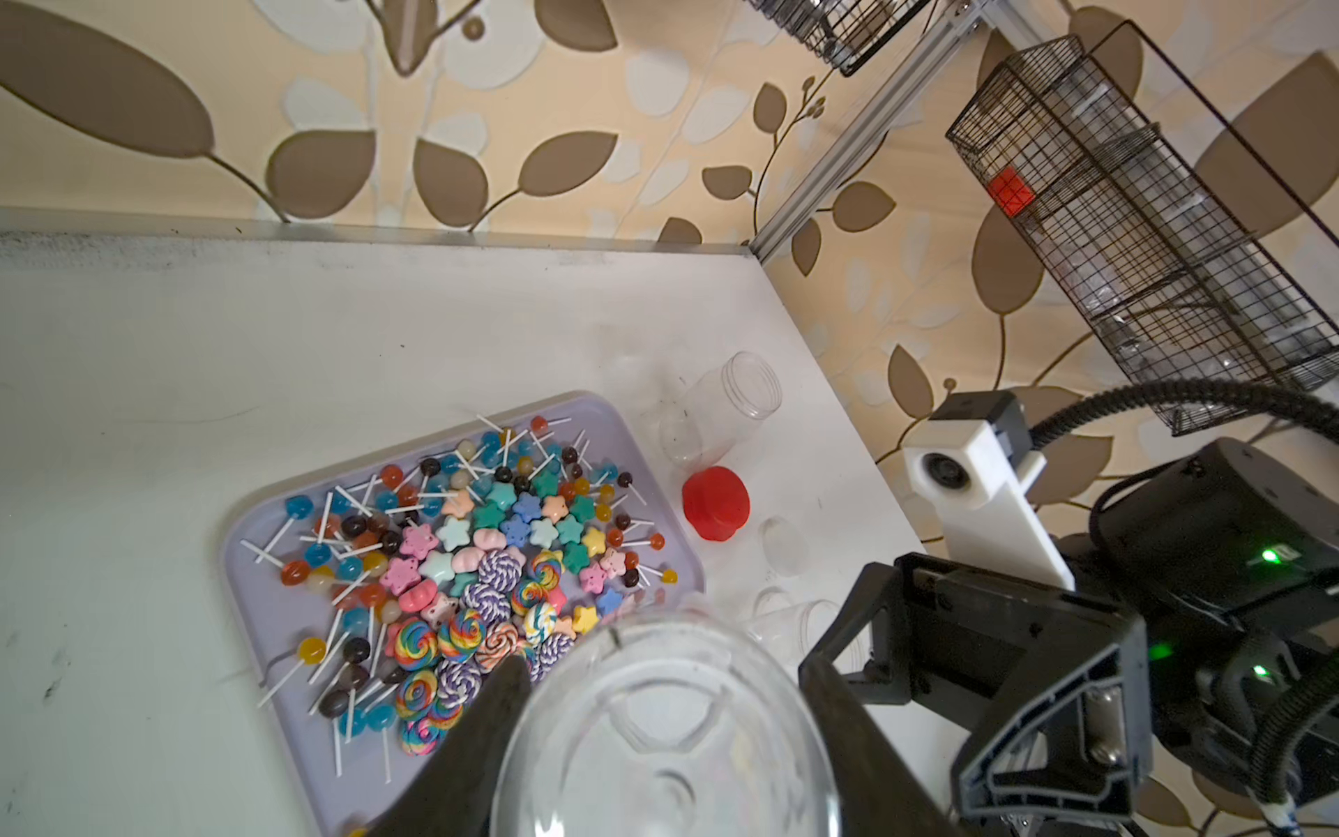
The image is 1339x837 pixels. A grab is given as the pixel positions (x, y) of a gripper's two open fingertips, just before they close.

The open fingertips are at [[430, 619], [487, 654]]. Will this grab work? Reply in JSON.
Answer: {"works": true}

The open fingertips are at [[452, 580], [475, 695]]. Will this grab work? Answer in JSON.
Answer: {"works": true}

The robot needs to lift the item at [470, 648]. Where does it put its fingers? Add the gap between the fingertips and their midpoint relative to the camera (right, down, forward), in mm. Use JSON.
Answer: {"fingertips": [[429, 613], [490, 659]], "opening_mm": 50, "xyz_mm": [-140, 138, 314]}

